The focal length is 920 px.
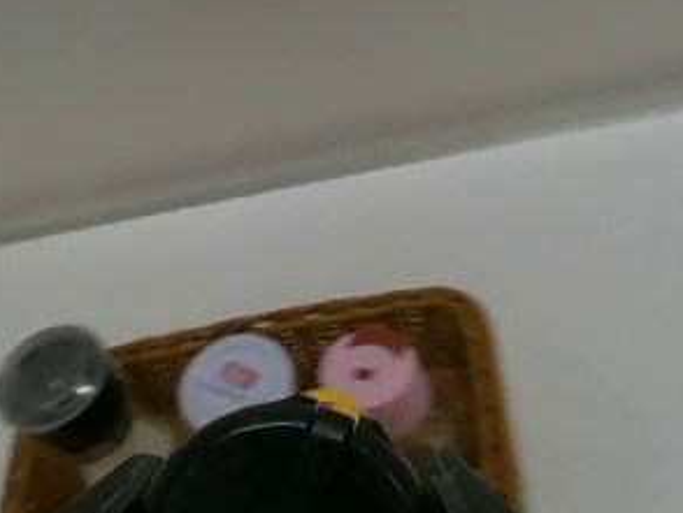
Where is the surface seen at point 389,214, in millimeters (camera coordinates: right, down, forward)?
(34, -29, 667)

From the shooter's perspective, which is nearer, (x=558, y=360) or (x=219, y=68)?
(x=558, y=360)

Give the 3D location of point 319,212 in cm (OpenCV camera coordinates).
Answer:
(-1.7, -3.2, 68.8)

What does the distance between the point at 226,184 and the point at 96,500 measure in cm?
63.7

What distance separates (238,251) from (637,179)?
0.286 metres

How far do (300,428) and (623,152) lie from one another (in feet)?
1.893

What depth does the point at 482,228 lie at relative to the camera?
0.635m

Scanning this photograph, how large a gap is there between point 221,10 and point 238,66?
0.157 feet

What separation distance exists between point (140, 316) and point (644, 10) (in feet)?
1.350

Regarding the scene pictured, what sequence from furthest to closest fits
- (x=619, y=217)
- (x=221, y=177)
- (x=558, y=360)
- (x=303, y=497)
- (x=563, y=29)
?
1. (x=221, y=177)
2. (x=563, y=29)
3. (x=619, y=217)
4. (x=558, y=360)
5. (x=303, y=497)

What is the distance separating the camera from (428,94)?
70.1cm

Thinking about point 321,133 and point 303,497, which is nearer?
point 303,497

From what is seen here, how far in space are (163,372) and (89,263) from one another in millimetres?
187

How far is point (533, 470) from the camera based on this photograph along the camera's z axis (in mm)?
504

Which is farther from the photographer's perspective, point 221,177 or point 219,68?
point 221,177

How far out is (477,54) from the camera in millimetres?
674

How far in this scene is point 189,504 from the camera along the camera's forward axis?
0.114 meters

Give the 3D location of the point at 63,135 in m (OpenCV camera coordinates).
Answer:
(-0.222, -0.095, 0.737)

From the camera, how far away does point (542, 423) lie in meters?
0.523

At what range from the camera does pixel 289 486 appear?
0.114 metres

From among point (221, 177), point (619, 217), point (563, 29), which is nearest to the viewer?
point (619, 217)

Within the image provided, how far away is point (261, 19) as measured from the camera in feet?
2.144

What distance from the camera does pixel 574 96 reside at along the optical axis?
698 mm
